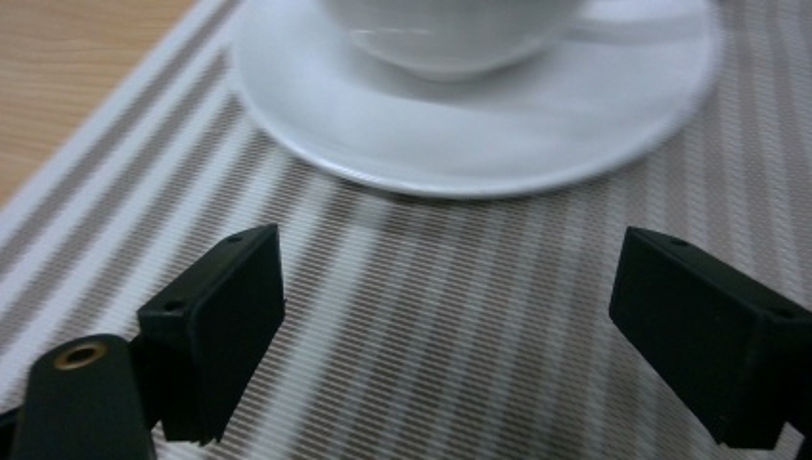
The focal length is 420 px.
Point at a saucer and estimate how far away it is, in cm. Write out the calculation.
Pixel: (479, 115)
Opposite edges: (244, 99), (698, 99)
Span in pixels = 698 - 244 = 454 px
Real span ≈ 16.4 cm
Depth = focal length * real span / span in pixels = 420 * 16.4 / 454 = 15.2 cm
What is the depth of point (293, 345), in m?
0.127
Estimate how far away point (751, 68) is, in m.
0.170
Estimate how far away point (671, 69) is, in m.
0.158
